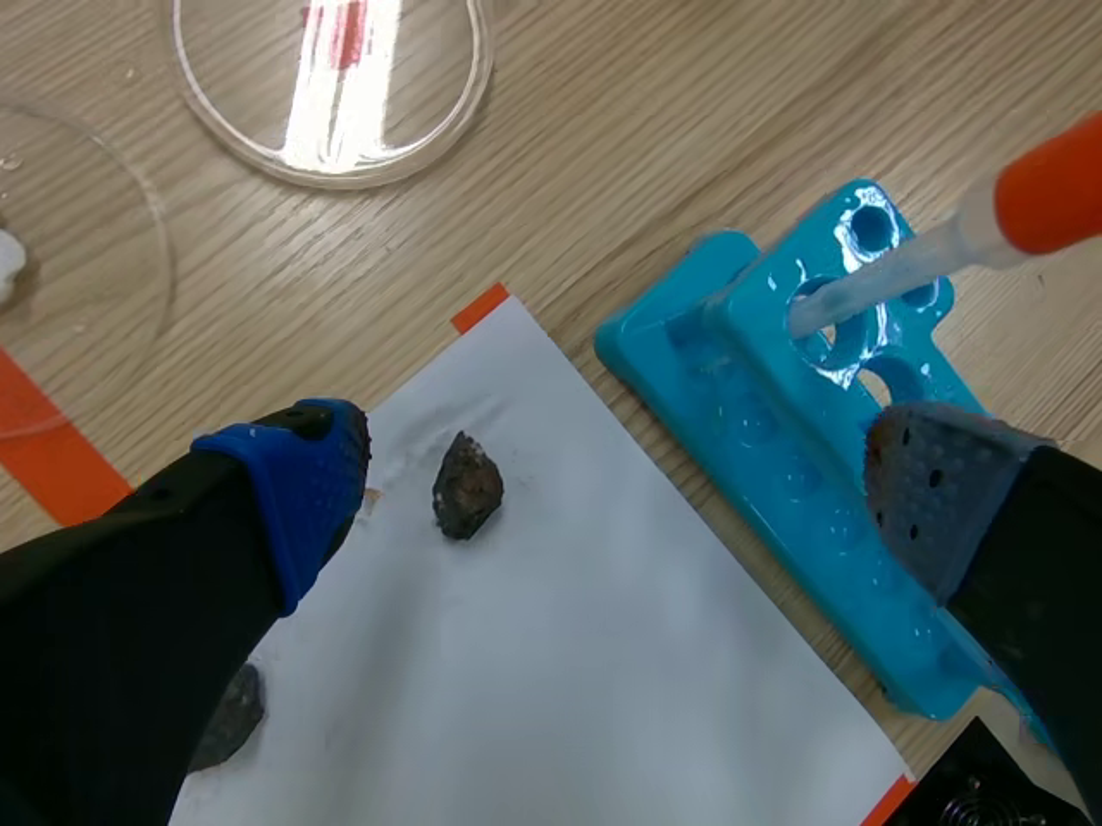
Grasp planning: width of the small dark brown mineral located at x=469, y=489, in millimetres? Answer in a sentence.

For the small dark brown mineral located at x=469, y=489, the width is 22mm.

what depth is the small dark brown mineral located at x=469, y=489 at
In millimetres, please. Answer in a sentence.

The camera is separated from the small dark brown mineral located at x=469, y=489 by 180mm.

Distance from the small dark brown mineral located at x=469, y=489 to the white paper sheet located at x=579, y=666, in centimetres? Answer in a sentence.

From the white paper sheet located at x=579, y=666 to the small dark brown mineral located at x=469, y=489 it is 6.7cm.

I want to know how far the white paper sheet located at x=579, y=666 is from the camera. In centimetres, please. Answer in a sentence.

From the viewpoint of this photo, the white paper sheet located at x=579, y=666 is 20.2cm away.

